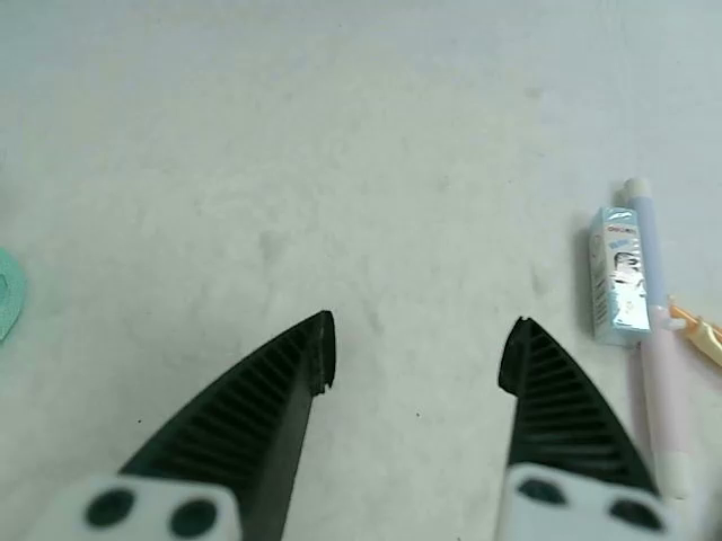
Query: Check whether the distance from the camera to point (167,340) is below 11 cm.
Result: No
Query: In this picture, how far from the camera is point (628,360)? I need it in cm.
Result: 21.6 cm
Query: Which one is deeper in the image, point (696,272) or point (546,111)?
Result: Point (546,111)
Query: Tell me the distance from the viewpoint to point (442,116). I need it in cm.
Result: 30.5 cm
